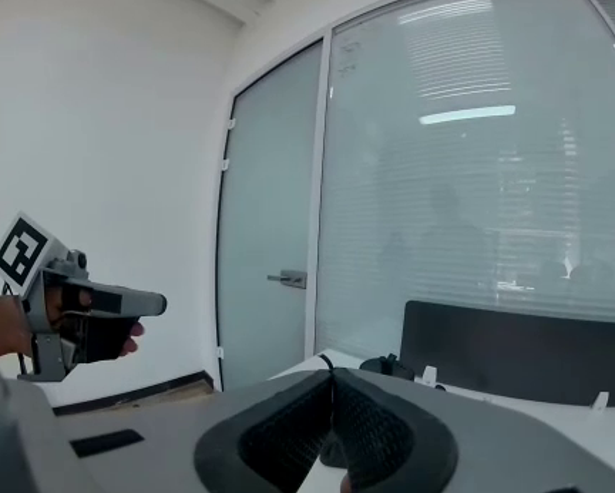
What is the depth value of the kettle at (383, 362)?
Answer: I'd estimate 331 millimetres.
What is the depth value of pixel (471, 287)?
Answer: I'd estimate 481 millimetres.
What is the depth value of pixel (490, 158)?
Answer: I'd estimate 459 millimetres.
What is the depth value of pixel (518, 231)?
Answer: I'd estimate 405 millimetres.
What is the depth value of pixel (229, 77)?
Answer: I'd estimate 1622 millimetres.
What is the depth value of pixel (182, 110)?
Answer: I'd estimate 1474 millimetres.
